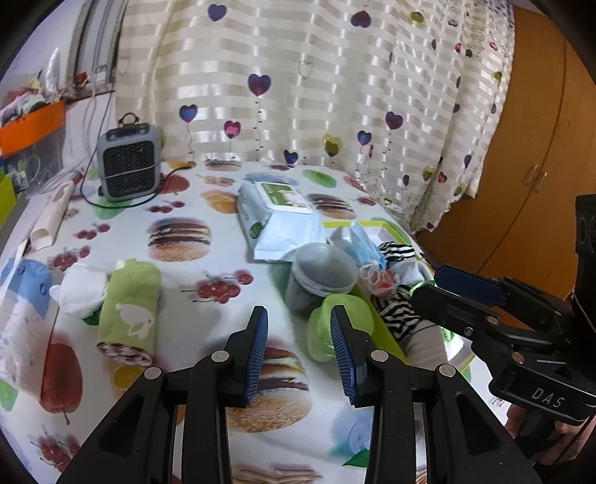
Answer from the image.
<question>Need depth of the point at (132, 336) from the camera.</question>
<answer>Approx. 149 mm</answer>
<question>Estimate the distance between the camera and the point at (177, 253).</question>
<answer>Approx. 269 mm</answer>
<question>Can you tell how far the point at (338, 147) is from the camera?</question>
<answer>Approx. 649 mm</answer>
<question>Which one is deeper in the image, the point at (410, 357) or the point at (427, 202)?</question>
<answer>The point at (427, 202)</answer>
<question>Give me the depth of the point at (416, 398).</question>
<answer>Approx. 63 mm</answer>
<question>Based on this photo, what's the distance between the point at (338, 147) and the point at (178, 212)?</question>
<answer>Approx. 518 mm</answer>
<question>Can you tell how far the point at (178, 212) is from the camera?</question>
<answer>Approx. 333 mm</answer>
